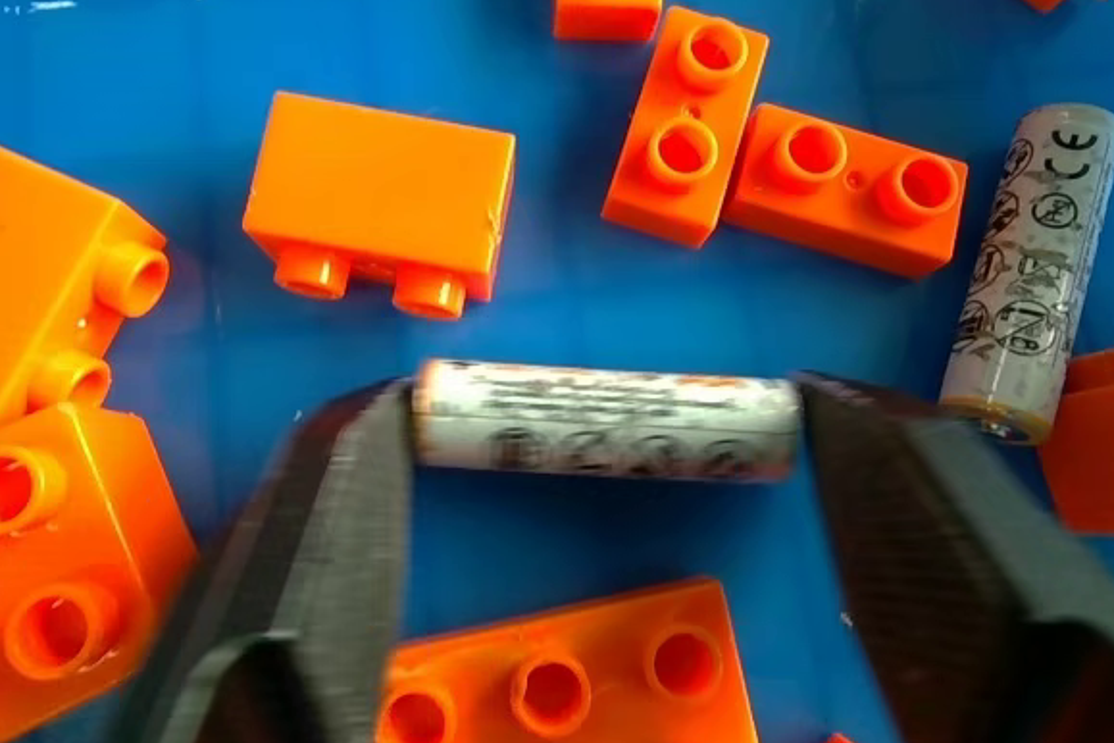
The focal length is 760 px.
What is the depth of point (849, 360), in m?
0.113
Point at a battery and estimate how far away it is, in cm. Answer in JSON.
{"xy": [1005, 372], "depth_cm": 10.3}
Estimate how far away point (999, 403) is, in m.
0.102
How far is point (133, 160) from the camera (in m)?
0.113
